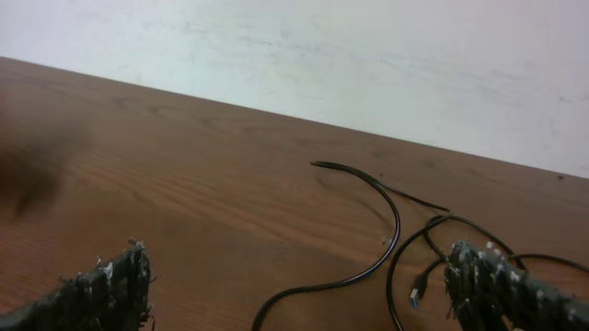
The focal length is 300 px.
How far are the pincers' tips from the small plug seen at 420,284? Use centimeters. Around 25.3 cm
